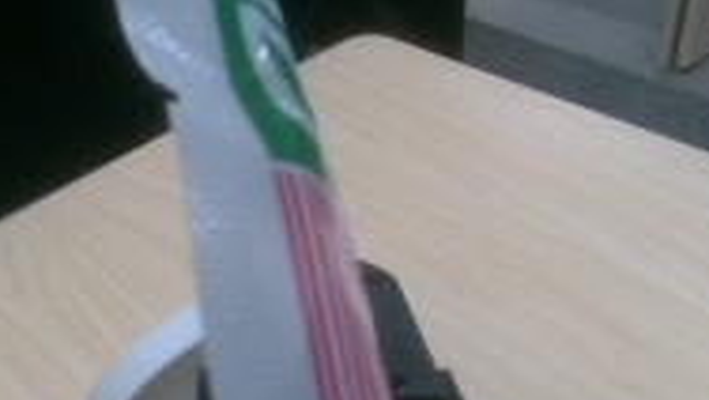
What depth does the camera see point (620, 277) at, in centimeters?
43.8 cm.

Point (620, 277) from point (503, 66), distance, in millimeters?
1567 mm.

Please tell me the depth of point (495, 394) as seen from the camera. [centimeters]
38.1 cm.

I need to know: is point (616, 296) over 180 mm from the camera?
Yep.

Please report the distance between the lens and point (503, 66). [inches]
77.0 in.

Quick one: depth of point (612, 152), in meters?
0.529 m.

